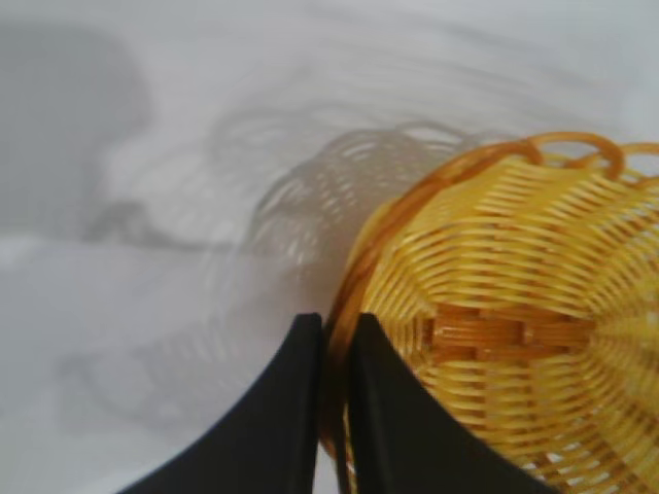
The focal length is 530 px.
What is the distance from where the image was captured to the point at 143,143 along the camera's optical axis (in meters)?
0.153

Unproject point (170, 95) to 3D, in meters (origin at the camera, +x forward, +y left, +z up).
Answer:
(0.155, 0.048, 0.040)

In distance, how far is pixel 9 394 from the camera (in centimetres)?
14.3

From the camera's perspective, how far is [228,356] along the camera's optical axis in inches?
6.67

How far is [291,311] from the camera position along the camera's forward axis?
178 mm

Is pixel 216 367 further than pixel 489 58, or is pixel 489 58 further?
pixel 489 58

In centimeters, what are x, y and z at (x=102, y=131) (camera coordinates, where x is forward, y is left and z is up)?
(14.8, 6.5, 2.8)

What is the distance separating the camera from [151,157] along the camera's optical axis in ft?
0.506

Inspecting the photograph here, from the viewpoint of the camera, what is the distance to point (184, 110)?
0.515 feet

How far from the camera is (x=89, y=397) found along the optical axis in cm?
15.2

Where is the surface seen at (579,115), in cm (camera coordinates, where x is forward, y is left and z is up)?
(23.0, -10.4, 5.1)

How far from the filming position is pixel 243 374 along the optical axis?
6.79 inches

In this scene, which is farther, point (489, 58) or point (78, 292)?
point (489, 58)

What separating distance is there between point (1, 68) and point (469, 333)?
0.154 meters

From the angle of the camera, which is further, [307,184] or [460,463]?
[307,184]

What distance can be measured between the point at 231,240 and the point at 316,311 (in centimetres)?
4.0

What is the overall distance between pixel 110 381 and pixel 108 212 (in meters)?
0.049

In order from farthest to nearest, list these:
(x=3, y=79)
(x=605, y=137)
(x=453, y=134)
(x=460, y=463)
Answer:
(x=605, y=137), (x=453, y=134), (x=3, y=79), (x=460, y=463)

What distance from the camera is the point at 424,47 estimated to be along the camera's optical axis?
0.192 meters

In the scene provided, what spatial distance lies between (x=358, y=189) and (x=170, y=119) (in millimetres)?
66

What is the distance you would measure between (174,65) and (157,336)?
0.080 metres

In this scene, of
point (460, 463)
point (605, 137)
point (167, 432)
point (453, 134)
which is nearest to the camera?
point (460, 463)
